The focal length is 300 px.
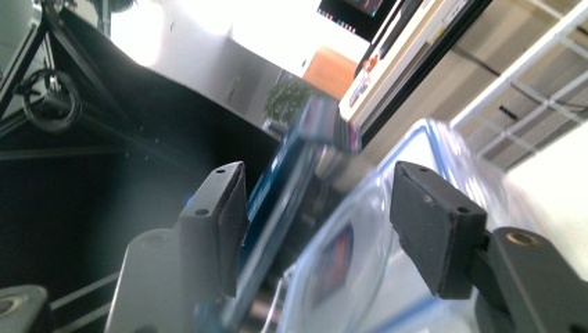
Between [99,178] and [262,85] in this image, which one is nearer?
[99,178]

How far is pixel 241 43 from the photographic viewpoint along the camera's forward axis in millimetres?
3771

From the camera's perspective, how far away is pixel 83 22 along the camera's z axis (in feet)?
4.063

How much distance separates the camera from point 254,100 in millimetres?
4207

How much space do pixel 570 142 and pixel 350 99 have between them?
1.487 meters

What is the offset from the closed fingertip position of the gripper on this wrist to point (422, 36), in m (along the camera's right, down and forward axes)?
(0.466, -0.483, 0.993)

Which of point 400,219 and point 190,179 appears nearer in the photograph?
point 400,219

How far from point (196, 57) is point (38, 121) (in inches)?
105.99

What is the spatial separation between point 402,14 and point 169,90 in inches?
42.36

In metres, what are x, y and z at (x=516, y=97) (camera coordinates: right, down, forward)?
(0.928, -0.284, 1.244)

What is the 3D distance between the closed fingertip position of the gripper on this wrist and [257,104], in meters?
4.250

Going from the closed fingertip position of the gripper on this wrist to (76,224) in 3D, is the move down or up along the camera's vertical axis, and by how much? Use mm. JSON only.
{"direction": "down", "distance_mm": 228}

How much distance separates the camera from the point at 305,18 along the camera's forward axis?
3.415 meters

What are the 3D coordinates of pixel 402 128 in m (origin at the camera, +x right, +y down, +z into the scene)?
(0.517, -0.178, 1.423)

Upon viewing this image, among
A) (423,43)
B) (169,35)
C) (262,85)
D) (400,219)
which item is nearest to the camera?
(400,219)

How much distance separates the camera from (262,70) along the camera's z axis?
3942 mm

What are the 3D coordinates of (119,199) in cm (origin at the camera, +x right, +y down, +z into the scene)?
(-76.7, 14.6, 132.6)

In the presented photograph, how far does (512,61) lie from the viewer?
1.139m

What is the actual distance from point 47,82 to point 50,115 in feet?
0.484

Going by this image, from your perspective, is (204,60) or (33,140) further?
(204,60)

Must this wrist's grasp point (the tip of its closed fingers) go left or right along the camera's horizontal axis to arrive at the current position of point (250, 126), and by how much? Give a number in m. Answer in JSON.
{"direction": "left", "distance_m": 0.194}

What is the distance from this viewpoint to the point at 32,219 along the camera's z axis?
1141 millimetres

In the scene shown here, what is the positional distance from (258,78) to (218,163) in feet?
9.275

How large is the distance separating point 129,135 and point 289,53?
2.682m

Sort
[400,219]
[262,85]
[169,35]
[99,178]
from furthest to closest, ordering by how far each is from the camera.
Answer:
[262,85], [169,35], [99,178], [400,219]

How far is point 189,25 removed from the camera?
3535 mm

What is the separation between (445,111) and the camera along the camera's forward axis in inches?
51.98
